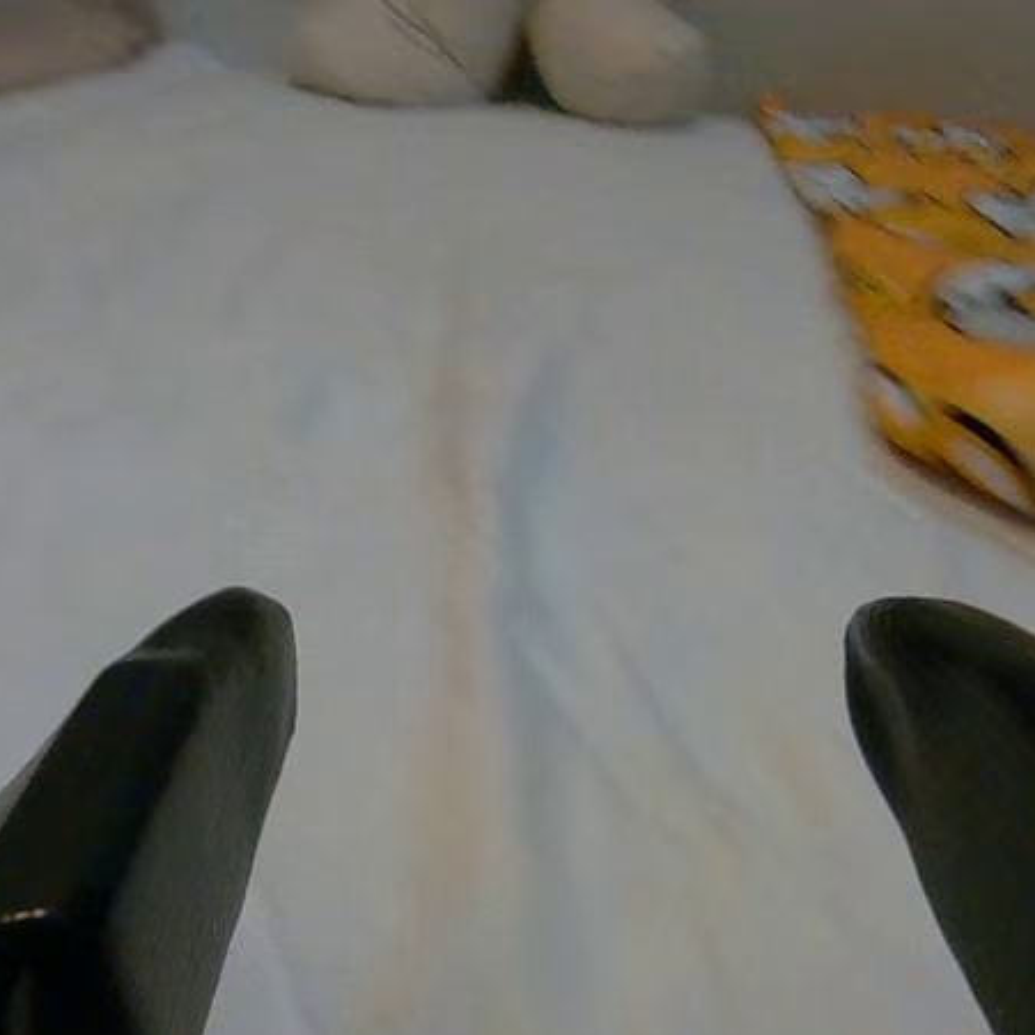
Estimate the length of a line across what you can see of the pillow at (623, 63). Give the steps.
Actual size ≈ 18.2 cm
Endpoints: (538, 63), (707, 63)
Apparent size = 707 − 538 = 169 px
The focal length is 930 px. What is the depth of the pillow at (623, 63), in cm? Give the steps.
Depth = focal length × actual size ÷ apparent size = 930 × 18.2 ÷ 169 = 100.2 cm
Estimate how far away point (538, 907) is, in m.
0.231
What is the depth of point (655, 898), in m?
0.236
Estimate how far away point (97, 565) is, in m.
0.319
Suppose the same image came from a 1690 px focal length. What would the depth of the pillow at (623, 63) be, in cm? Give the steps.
Depth = focal length × actual size ÷ apparent size = 1690 × 18.2 ÷ 169 = 182.0 cm
